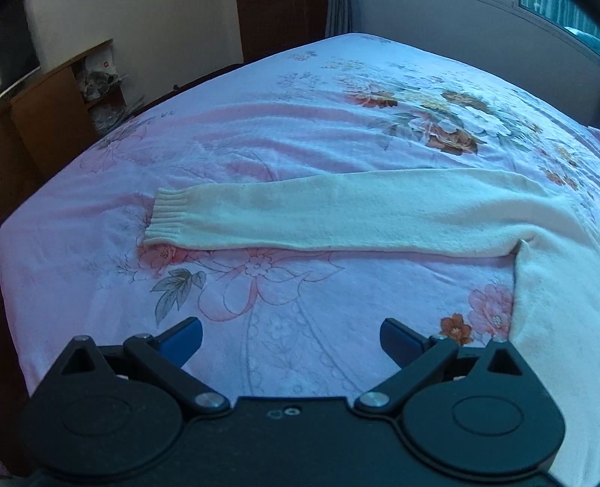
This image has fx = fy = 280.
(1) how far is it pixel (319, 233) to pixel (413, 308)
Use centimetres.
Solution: I'd say 10.3 centimetres.
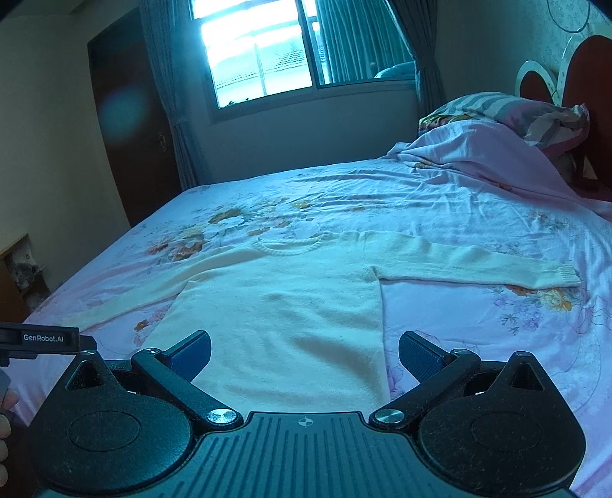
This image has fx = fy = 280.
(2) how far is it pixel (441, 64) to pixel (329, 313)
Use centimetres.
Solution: I'd say 202.5 centimetres.
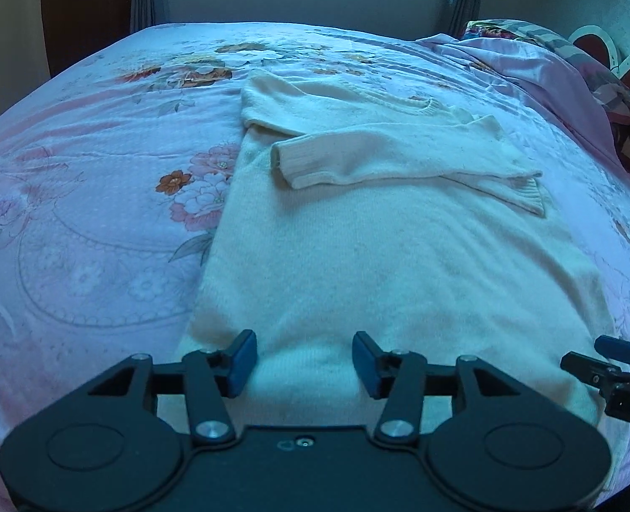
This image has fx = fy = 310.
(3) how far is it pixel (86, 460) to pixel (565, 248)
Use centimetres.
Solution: I'd say 38.1 centimetres.
